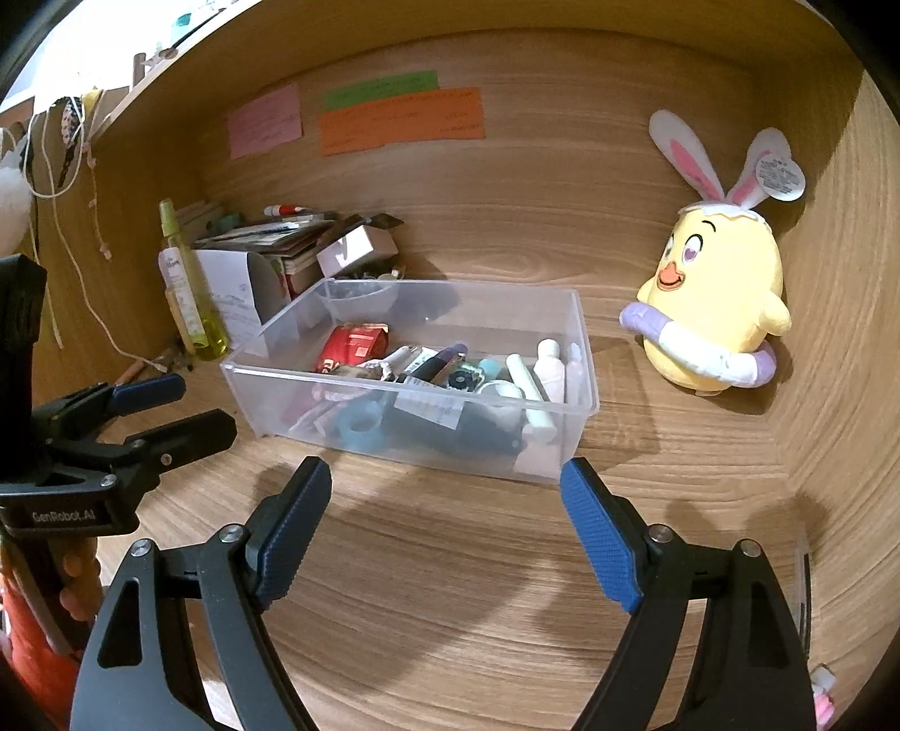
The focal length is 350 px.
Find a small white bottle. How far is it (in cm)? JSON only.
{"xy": [548, 369], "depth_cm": 29.2}
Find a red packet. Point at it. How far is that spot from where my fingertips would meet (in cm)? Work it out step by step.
Where the fingertips would meet: pixel (446, 468), depth ≈ 12.9 cm
Red packet: pixel (351, 343), depth ≈ 33.0 cm
Ahead = object depth - fingertip depth = 33.0 - 12.9 = 20.1 cm
Right of the fingertips ≈ -9.1 cm
Down from the fingertips ≈ -6.4 cm
Total distance = √(ahead² + right² + down²) = √(20.1² + (-9.1)² + (-6.4)²) = 23.0 cm
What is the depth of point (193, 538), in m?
0.18
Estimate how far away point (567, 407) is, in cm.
17.4
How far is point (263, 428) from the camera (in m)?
0.27
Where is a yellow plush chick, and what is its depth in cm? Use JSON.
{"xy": [717, 280], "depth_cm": 20.1}
